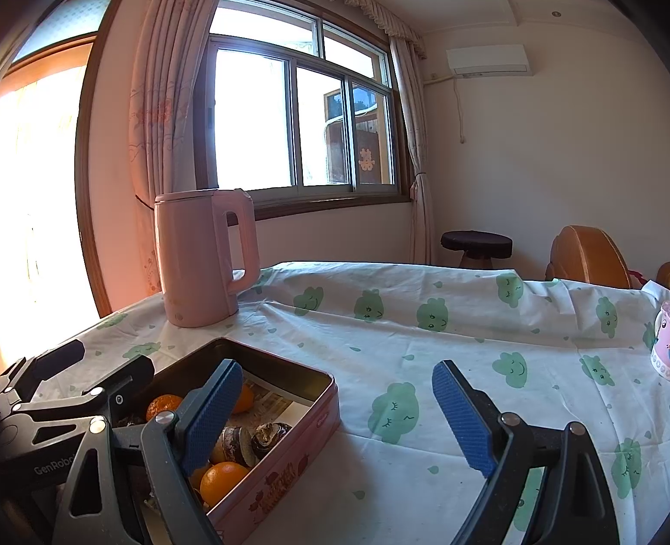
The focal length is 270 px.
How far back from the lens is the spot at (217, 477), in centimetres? about 11.4 centimetres
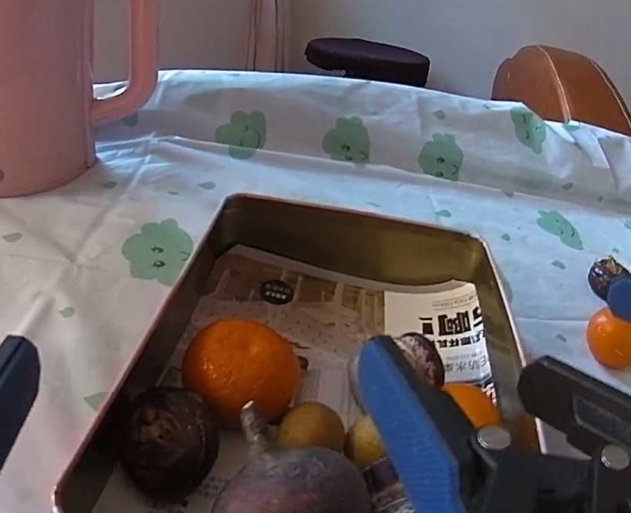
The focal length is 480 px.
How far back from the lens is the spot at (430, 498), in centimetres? about 7.7 centimetres
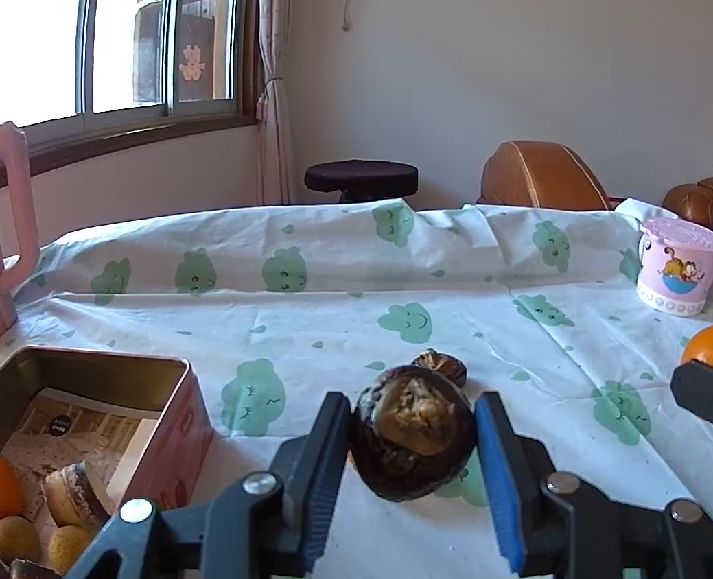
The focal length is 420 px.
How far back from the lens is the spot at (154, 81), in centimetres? about 152.2 centimetres
